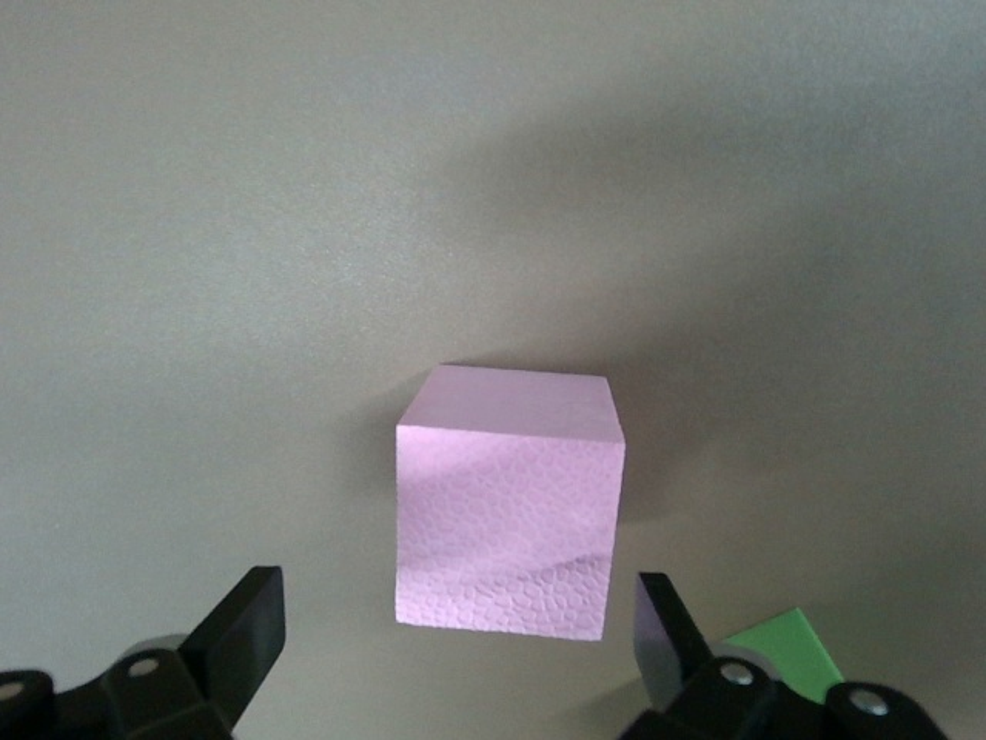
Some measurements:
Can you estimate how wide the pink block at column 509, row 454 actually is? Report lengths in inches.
The pink block at column 509, row 454 is approximately 2.2 inches in width.
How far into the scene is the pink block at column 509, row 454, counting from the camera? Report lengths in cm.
The depth of the pink block at column 509, row 454 is 15.1 centimeters.
